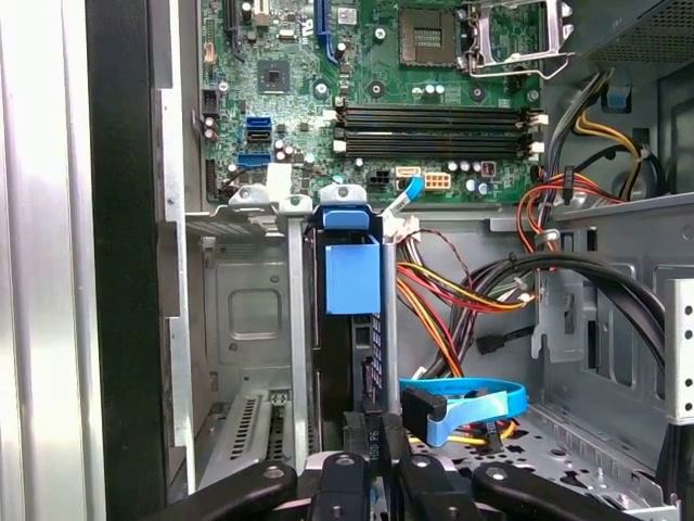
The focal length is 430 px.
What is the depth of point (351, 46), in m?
0.30
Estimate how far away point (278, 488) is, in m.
0.10
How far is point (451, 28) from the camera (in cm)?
30.6
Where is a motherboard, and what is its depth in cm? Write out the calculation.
Pixel: (323, 92)
Edges: (201, 102), (539, 102)
Size in pixels = 539 - 201 = 338 px
True size ≈ 24.1 cm
Distance from the camera = focal length * true size / size in pixels = 430 * 24.1 / 338 = 30.7 cm
